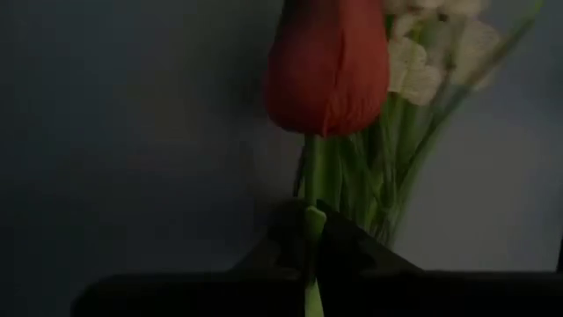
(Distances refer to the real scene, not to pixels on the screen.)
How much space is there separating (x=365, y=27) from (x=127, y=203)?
8.4 cm

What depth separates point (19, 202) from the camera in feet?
0.222

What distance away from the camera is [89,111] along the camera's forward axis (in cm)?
7.3

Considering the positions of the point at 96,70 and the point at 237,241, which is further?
the point at 237,241

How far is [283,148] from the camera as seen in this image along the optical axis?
113 millimetres

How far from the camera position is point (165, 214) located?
0.293 feet

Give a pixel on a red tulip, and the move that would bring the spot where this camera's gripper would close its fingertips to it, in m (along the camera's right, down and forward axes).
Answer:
[327,64], offset (0.001, -0.044, -0.035)

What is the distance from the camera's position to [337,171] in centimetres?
11.9

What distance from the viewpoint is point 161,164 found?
86mm

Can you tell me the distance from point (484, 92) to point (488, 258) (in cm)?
18.5

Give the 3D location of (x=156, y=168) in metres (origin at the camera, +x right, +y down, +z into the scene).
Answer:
(-0.038, 0.002, 0.085)

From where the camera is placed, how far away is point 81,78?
7.1 cm

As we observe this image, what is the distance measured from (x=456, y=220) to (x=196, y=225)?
0.214 meters

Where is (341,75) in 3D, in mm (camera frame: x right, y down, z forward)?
(15, -23, 75)

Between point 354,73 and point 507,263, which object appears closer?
point 354,73

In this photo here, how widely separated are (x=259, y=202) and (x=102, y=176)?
0.053m

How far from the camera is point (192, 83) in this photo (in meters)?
0.087

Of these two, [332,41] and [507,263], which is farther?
[507,263]
